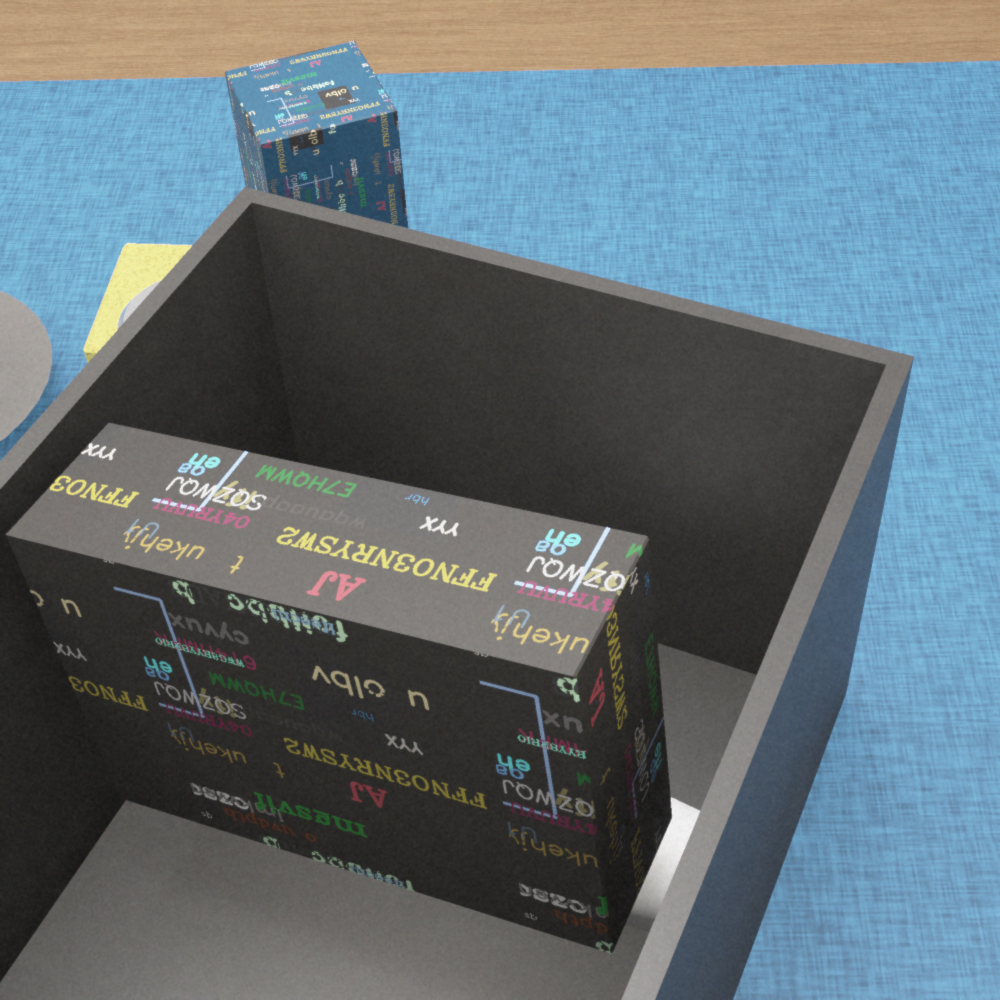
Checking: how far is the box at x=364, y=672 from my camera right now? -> ~55.4 cm
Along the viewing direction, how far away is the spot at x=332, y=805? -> ~62.3 cm
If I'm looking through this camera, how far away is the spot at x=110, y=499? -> ~60.0 cm
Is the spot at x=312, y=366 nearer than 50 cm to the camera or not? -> nope
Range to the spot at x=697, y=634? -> ~80.1 cm
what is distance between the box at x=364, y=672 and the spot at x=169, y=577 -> ~7.6 cm
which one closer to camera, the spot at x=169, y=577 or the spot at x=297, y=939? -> the spot at x=169, y=577
